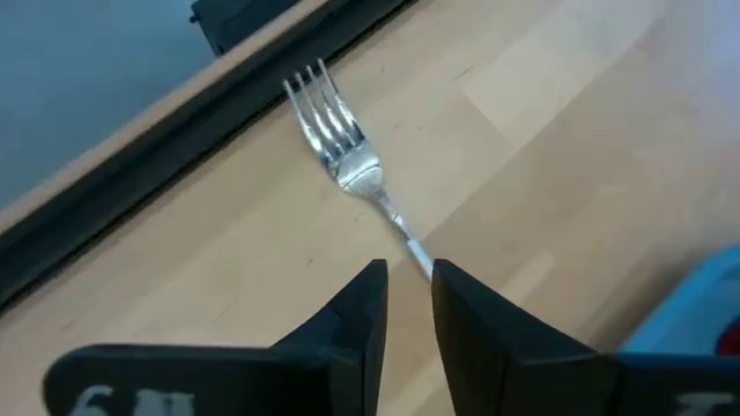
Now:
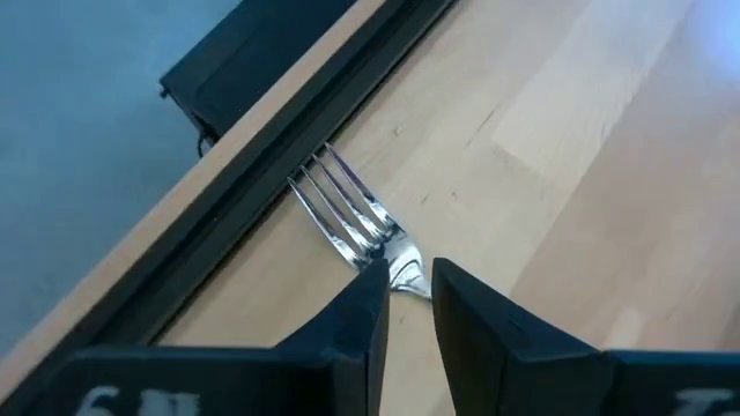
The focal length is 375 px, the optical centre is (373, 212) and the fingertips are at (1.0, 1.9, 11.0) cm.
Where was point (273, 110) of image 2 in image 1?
[283, 27]
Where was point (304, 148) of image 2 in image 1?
[302, 63]
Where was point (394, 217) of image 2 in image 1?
[363, 131]
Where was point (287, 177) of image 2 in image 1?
[283, 83]
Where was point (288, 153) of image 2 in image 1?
[288, 64]
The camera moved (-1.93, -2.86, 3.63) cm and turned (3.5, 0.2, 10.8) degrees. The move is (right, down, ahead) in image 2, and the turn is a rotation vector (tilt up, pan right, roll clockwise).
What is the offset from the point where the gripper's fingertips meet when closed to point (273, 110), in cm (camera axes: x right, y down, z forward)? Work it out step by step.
In image 1: (283, 27)
Lens distortion: small
Without the rotation = (283, 27) rotated by (-3.5, -0.2, -10.8) degrees = (254, 74)
Disparity in y = 74 - 110 = -36 px
Pixels from centre = 74 - 212 = -138 px
Depth = (focal length * move down - pixels from centre * move ahead) / disparity = (375 * (-2.86) - (-138) * 3.63) / (-36) = (-1072.5 - (-500.94)) / (-36) = -571.56 / (-36) = 15.9 cm
Right of the camera = (x - centre x) * depth / focal length = (273 - 373) * 15.9 / 375 = -4.2 cm
Down from the camera = (y - centre y) * depth / focal length = (110 - 212) * 15.9 / 375 = -4.3 cm
From the fingertips = (right, down, depth) - fingertips = (-4.2, -4.3, 15.9) - (1.0, 1.9, 11.0) = (-5.2, -6.2, 4.9) cm
Between the fingers? no
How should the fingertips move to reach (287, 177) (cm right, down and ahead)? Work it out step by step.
In image 1: (283, 83)
Lens distortion: small
Without the rotation = (283, 83) rotated by (-3.5, -0.2, -10.8) degrees = (263, 127)
Disparity in y = 127 - 177 = -50 px
Pixels from centre = 127 - 212 = -85 px
Depth = (focal length * move down - pixels from centre * move ahead) / disparity = (375 * (-2.86) - (-85) * 3.63) / (-50) = (-1072.5 - (-308.55)) / (-50) = -763.95 / (-50) = 15.3 cm
Right of the camera = (x - centre x) * depth / focal length = (287 - 373) * 15.3 / 375 = -3.5 cm
Down from the camera = (y - centre y) * depth / focal length = (177 - 212) * 15.3 / 375 = -1.4 cm
From the fingertips = (right, down, depth) - fingertips = (-3.5, -1.4, 15.3) - (1.0, 1.9, 11.0) = (-4.5, -3.3, 4.3) cm
Between the fingers? no
